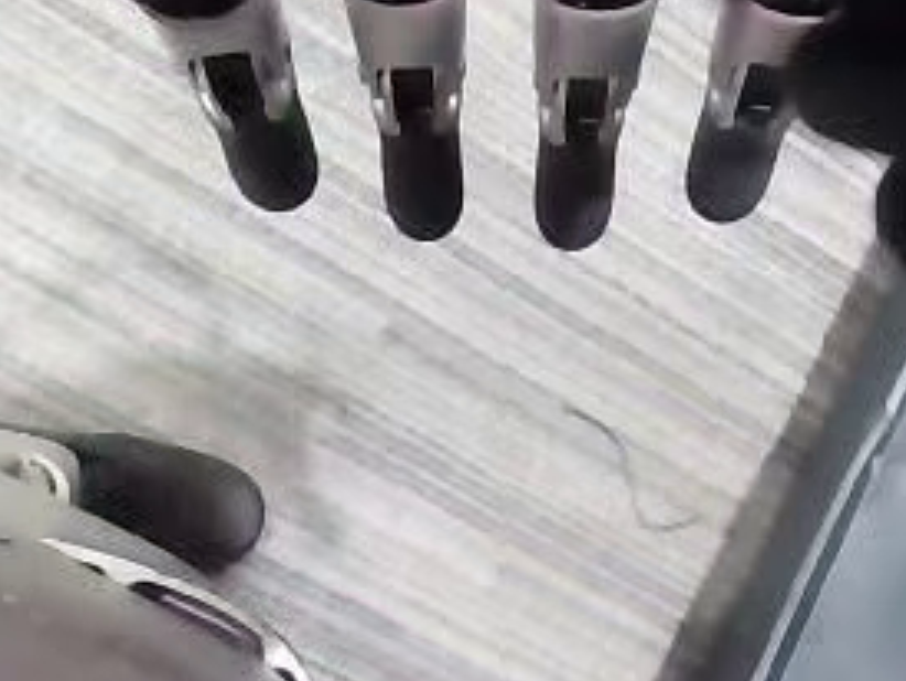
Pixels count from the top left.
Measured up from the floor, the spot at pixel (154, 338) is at 0.000 m.
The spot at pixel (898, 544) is 0.128 m above the floor.
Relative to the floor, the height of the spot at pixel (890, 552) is 0.129 m.
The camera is 0.609 m above the floor.
